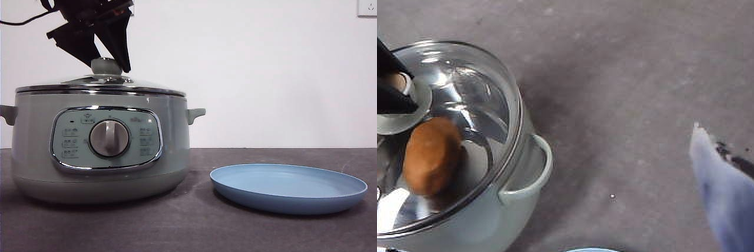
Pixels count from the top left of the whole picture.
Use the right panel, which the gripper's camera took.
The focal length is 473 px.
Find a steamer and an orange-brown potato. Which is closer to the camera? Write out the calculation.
Steamer: at (487, 223), depth ≈ 45.5 cm
Orange-brown potato: at (434, 156), depth ≈ 50.9 cm
Comparison: 45.5 < 50.9
Closer: steamer
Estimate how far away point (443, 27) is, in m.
0.811
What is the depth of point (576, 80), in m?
0.683
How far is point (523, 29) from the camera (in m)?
0.775
